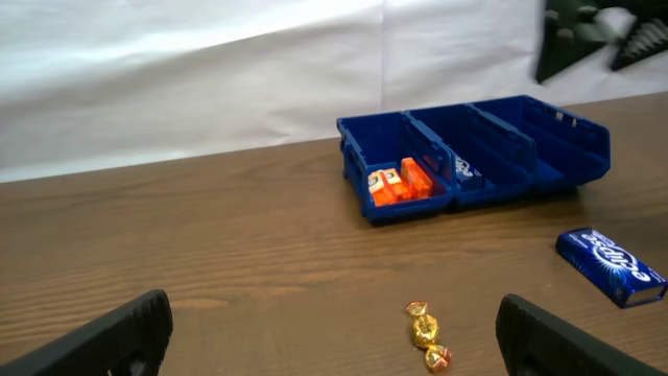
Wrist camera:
> I'm the arm. In my wrist camera, how far is the gold candy at 425,330 above or below where I'm pointing? Give it in cm. A rough figure will do.
14cm down
> Is the blue pack at 622,277 within a radius of 70cm around the gripper fingertips? Write 1 for yes and 0 for no.
1
> Forward gap along the approach axis between gripper tips and the gold candy at 425,330? Give it in cm. A rough figure will do.
12cm
> How far laterally do the gripper fingers have to travel to be aligned with the gold candy at 425,330? Give it in cm. A rough figure will do.
7cm right
